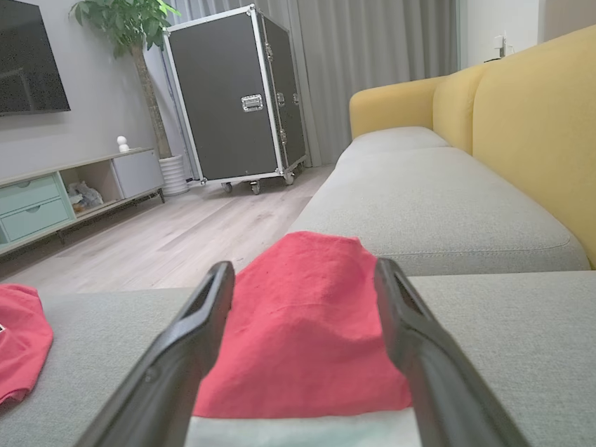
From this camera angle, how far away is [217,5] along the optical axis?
3536 millimetres

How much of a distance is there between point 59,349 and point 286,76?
297.4 centimetres

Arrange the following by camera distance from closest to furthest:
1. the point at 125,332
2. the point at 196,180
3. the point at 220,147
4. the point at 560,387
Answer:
1. the point at 560,387
2. the point at 125,332
3. the point at 220,147
4. the point at 196,180

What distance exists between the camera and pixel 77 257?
2004 millimetres

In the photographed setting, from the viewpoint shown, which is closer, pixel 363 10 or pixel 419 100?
pixel 419 100

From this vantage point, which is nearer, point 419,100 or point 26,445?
point 26,445

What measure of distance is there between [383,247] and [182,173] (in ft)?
10.282

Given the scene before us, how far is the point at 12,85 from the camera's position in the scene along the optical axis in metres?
2.178

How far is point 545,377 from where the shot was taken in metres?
0.243

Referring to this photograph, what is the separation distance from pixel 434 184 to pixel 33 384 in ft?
2.815

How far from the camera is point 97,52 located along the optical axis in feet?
9.748

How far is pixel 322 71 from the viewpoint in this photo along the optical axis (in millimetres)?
3489

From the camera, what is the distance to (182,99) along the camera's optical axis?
106.79 inches

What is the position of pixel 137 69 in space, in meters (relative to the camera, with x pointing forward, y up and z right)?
(3.169, 1.389, -1.440)

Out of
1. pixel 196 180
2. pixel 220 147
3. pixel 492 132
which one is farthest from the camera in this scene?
pixel 196 180

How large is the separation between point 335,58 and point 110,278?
287.4 cm

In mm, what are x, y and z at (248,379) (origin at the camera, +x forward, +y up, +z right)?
(198, -92, -29)

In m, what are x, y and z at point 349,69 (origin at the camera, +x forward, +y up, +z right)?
(3.428, 1.489, 0.497)

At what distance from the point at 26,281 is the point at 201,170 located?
58.44 inches

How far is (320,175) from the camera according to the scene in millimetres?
3109

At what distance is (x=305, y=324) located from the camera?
205 millimetres

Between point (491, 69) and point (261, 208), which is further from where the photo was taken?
point (261, 208)

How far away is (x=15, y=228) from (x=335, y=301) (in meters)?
2.285
